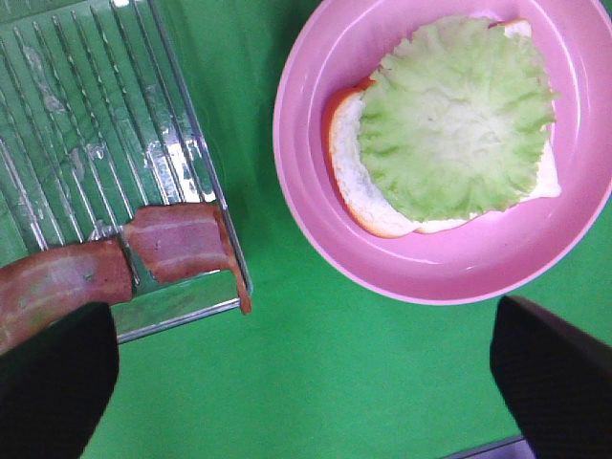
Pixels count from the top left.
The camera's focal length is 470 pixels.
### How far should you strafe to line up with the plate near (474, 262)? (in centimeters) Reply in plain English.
The sideways correction needed to align the end effector with the plate near (474, 262) is 11.4 cm right.

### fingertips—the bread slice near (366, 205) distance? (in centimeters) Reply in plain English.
Distance from the claw tips to the bread slice near (366, 205) is estimated at 16.7 cm.

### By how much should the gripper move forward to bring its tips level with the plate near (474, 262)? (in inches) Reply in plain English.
In the gripper's forward direction, the gap from the tips to the plate near (474, 262) measures 6.8 in.

